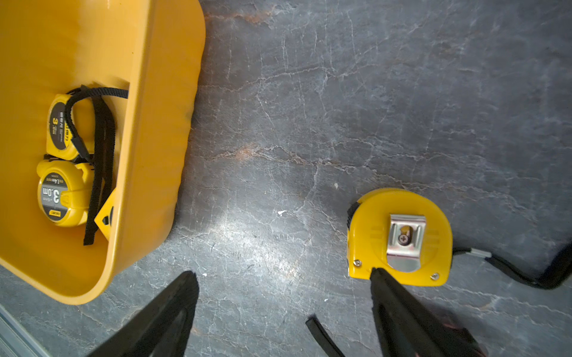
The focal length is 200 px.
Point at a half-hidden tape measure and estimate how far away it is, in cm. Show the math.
Pixel: (66, 180)
Edge pixels: (65, 161), (65, 226)
Size in the image = 226 - 161 = 65 px
True size ≈ 5.6 cm
Depth = focal length · true size / size in the image = 200 · 5.6 / 65 = 17.2 cm
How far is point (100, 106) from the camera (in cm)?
18.9
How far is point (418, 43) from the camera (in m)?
0.132
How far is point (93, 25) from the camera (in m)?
0.198
